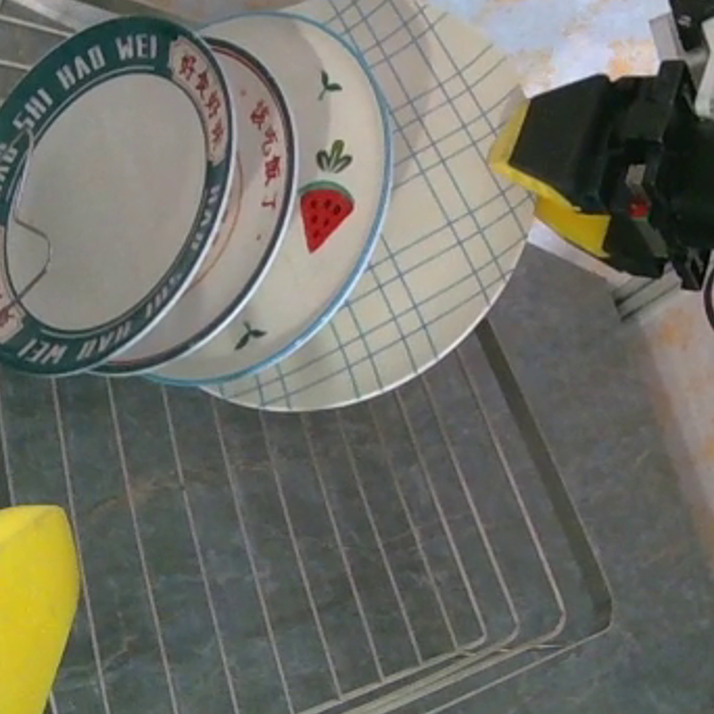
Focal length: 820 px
Operator: In an unaltered print of this photo, which half, left or right, should you tell a friend to check for the part of the dark-rimmed plate located at 97,199?
Robot: Left.
Operator: If this photo were placed immediately to the right of another photo, would the dark-rimmed plate located at 97,199 be closer to the join than to this photo's outer edge?
Robot: Yes.
